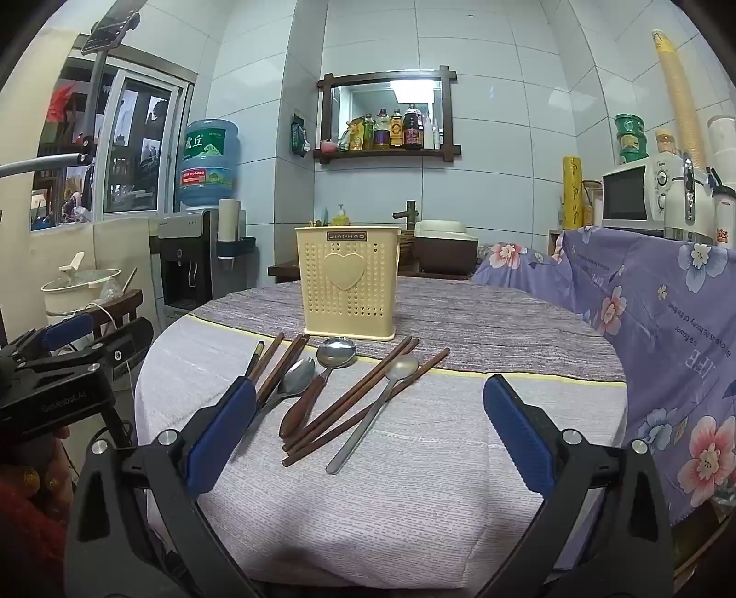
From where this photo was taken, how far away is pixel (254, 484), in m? 0.142 m.
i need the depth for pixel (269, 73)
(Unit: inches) 38.6 in.
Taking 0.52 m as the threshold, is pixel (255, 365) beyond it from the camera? No.
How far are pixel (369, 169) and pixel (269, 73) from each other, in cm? 74.5 cm.
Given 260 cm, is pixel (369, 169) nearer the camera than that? Yes.
